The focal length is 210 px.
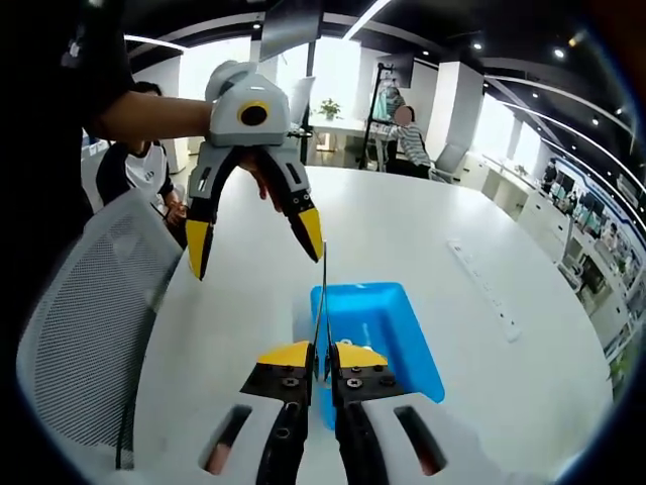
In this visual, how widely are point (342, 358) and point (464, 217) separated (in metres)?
0.687

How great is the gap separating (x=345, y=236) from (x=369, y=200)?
0.204 m

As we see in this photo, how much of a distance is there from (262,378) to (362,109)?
4279mm

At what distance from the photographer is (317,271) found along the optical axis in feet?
1.140

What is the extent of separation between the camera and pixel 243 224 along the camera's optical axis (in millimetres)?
428

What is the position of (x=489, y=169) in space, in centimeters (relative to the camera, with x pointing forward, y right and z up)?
(216.6, 229.3, 108.9)

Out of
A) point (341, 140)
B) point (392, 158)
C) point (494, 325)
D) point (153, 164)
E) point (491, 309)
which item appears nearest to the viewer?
point (494, 325)

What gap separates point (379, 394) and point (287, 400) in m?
0.032

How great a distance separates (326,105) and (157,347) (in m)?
3.272

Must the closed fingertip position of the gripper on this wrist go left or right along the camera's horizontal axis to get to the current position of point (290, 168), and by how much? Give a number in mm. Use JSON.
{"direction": "left", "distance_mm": 38}

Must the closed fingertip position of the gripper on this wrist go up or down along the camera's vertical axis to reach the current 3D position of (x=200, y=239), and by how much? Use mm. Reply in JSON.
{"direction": "up", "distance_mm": 68}

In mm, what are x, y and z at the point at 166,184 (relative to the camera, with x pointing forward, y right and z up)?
(728, -707, 281)

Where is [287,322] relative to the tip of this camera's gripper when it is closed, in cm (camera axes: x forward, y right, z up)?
(14.1, -5.3, -3.8)

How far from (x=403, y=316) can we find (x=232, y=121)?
0.934 ft

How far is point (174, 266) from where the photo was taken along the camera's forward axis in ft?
1.050

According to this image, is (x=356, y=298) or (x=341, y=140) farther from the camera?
(x=341, y=140)

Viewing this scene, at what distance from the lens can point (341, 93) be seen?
315.4 cm

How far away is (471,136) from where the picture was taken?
3.116m

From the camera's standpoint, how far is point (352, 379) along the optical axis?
0.246 ft

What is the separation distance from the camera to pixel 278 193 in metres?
0.204

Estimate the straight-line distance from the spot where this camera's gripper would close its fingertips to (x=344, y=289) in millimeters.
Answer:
136

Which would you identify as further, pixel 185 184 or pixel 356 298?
pixel 185 184

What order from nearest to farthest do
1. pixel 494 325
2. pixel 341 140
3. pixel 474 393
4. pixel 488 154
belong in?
pixel 474 393, pixel 494 325, pixel 341 140, pixel 488 154

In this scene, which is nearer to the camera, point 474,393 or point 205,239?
point 205,239

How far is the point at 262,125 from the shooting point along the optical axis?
0.160 meters

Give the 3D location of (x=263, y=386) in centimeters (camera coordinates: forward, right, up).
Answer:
(6.4, -2.2, -5.1)

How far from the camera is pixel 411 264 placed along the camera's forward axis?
386mm
